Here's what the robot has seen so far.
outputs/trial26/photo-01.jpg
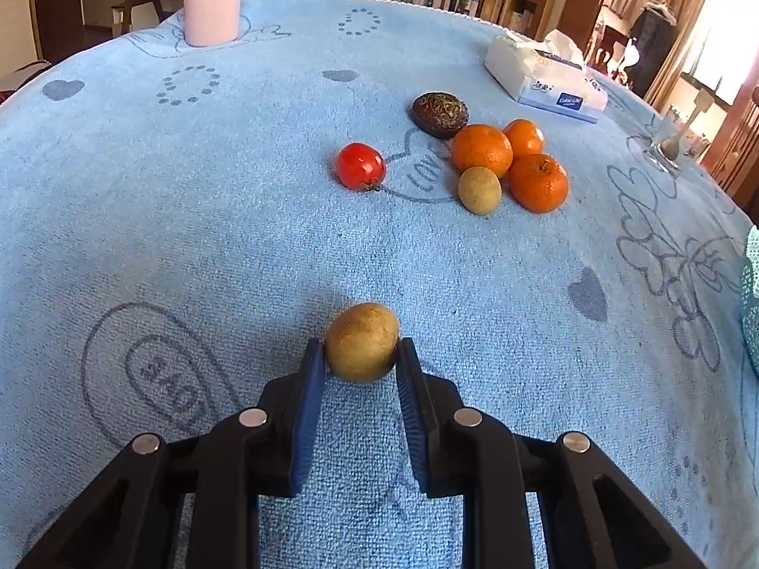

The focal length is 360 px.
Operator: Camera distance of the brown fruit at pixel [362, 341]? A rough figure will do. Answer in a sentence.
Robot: Relative to the camera, the brown fruit at pixel [362, 341] sits at a depth of 0.11 metres.
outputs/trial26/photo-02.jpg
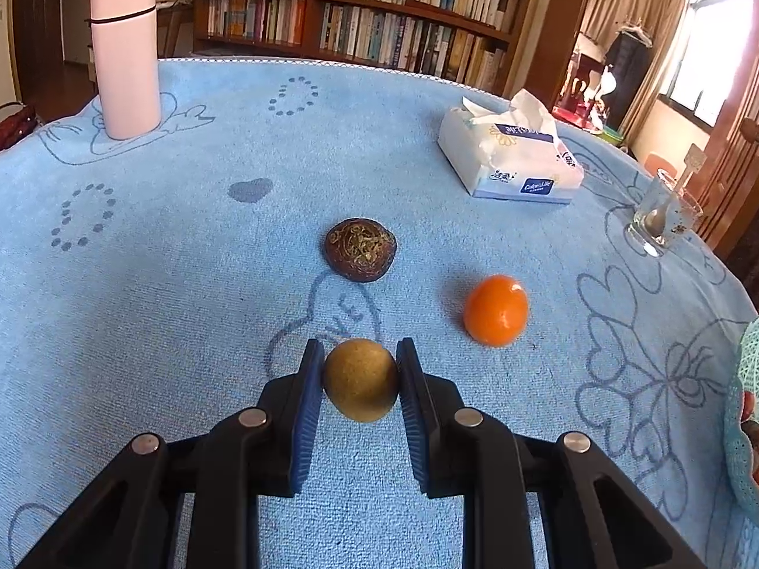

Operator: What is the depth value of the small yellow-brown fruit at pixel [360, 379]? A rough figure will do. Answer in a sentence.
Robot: Along the camera's viewing axis, the small yellow-brown fruit at pixel [360, 379] is 0.11 metres out.
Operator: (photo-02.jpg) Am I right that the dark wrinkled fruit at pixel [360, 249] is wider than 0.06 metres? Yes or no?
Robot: no
